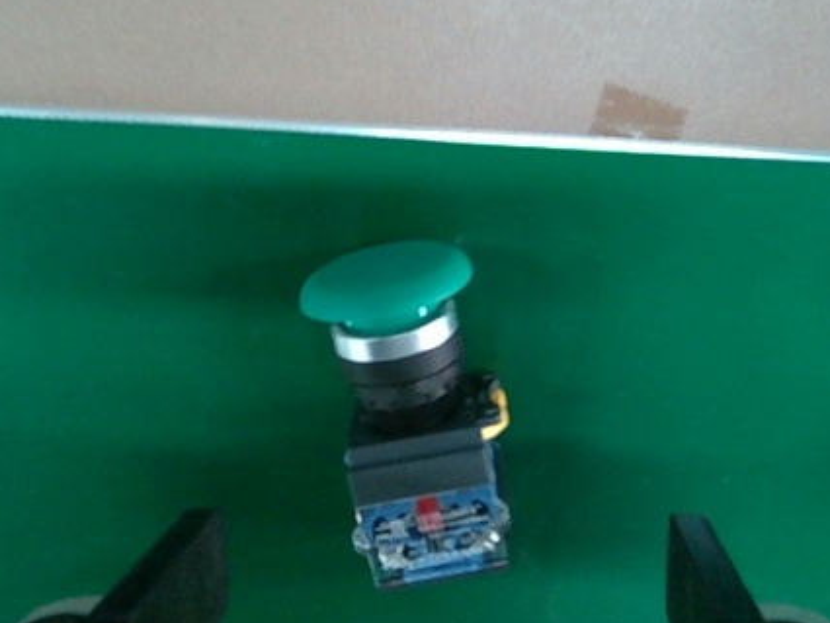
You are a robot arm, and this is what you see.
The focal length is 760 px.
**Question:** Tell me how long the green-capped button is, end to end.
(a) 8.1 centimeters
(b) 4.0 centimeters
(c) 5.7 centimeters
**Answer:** (b)

